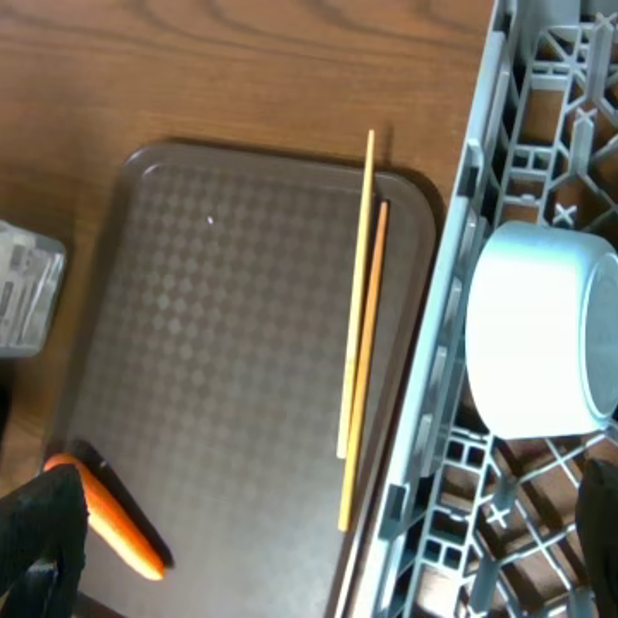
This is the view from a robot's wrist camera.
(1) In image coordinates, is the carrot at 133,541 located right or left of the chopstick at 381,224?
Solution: left
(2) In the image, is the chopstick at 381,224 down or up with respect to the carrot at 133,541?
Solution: up
